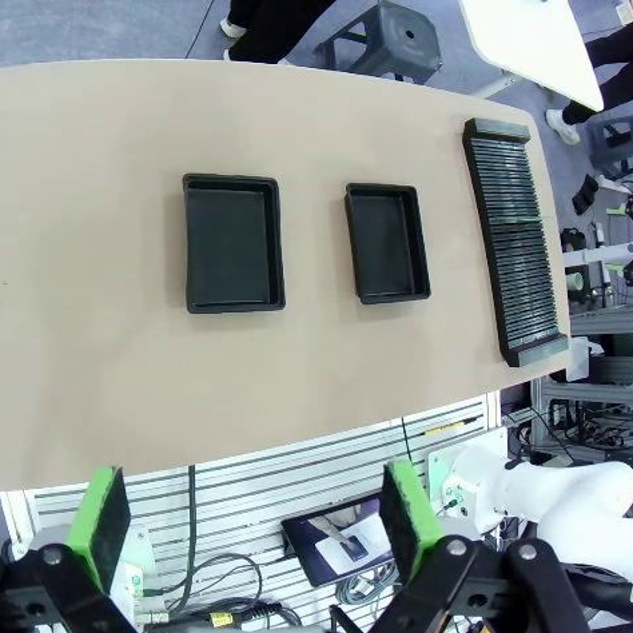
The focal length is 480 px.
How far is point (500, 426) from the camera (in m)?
1.020
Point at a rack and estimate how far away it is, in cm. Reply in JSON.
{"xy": [514, 241], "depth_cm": 84.3}
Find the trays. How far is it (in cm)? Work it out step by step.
Pixel: (234, 243)
Edges: (232, 177), (236, 312)
Span in the image = √((236 - 232)² + (312 - 177)²) = 135 px
Real span ≈ 19.0 cm
Depth = focal length · real span / span in the image = 480 · 19.0 / 135 = 67.6 cm
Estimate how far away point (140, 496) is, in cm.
75.2
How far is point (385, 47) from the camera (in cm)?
136.4
